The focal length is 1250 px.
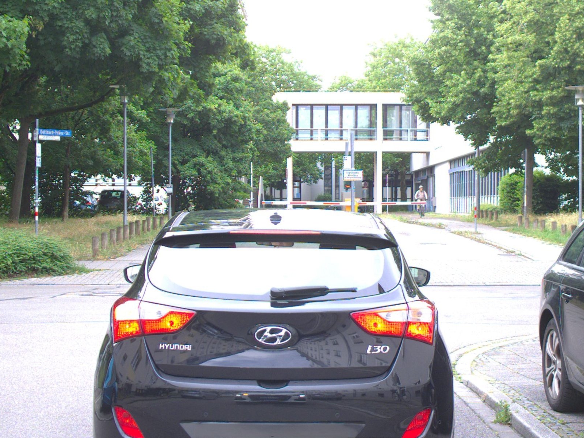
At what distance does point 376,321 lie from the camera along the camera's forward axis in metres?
5.64

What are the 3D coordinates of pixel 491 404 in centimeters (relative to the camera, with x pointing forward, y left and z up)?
(949, -151, -140)

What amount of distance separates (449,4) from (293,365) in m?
44.3

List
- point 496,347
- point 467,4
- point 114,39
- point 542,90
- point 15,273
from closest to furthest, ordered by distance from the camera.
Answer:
point 496,347, point 15,273, point 114,39, point 542,90, point 467,4

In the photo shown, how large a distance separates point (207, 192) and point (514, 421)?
52776 millimetres

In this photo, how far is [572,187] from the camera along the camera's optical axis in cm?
5443

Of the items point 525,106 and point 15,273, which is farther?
point 525,106

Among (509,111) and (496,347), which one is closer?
(496,347)

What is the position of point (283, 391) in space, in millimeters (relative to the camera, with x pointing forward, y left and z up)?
(5618, 39, -772)

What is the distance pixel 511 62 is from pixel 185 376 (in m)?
38.9

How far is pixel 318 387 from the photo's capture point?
5.58m

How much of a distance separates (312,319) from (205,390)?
1.90ft

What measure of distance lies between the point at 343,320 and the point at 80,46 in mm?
23778

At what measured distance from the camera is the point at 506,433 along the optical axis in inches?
327

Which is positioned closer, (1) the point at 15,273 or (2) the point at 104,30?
(1) the point at 15,273

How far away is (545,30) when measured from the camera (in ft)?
142

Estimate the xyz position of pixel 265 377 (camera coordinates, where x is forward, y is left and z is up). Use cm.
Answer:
(564, 12, -71)

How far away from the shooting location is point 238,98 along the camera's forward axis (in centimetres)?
5878

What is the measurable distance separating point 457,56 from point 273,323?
43.0 meters

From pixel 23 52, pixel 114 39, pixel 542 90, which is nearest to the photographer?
pixel 23 52

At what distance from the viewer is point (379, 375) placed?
222 inches

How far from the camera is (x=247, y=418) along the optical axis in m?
5.59

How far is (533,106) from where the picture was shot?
145ft
